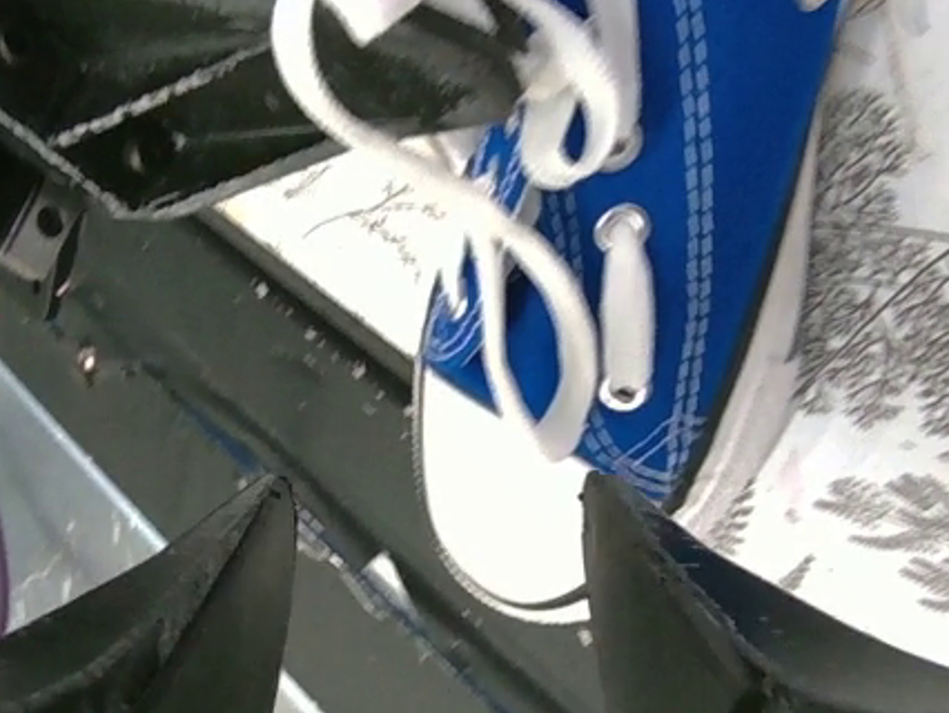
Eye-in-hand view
**How far am I from the blue sneaker at [611, 313], measured at the fingertips? Tell me briefly.**
Roughly 57 mm.

